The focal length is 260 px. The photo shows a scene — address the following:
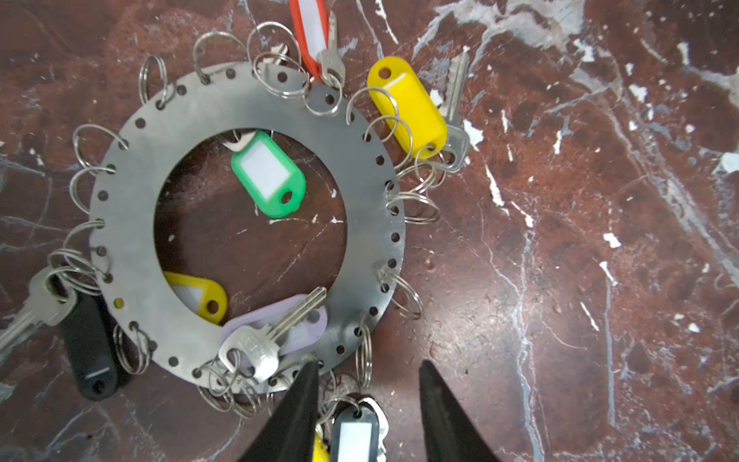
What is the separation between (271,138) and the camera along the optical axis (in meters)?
0.12

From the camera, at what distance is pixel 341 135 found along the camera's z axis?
0.12 meters

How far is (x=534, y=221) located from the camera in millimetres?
124

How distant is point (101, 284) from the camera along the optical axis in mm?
116

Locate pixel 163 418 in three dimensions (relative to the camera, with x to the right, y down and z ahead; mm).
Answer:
(-99, 85, 125)

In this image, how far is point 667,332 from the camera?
0.12 m

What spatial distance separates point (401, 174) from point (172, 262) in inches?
4.62

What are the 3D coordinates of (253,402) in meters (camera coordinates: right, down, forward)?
(-0.054, 0.075, 0.120)

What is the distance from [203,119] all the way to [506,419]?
193 mm

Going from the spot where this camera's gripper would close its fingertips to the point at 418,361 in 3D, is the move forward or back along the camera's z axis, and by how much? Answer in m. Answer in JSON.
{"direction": "forward", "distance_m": 0.030}

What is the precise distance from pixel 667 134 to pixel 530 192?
7.1 centimetres

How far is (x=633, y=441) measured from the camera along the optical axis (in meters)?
0.12

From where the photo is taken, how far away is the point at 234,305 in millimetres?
124

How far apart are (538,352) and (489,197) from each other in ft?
0.24

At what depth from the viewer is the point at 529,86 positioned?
0.407ft

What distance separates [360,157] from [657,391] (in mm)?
176

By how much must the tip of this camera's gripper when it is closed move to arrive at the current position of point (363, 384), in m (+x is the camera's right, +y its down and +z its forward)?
(-0.001, 0.018, 0.030)

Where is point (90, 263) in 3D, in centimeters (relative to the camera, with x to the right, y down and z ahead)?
(-12.0, 1.3, 11.2)

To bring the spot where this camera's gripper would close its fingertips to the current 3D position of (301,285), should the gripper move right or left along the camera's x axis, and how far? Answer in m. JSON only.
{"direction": "left", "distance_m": 0.031}

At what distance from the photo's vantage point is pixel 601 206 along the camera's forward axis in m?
0.12

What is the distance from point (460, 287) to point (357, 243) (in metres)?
0.05

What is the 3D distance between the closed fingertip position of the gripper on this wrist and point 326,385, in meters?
0.04
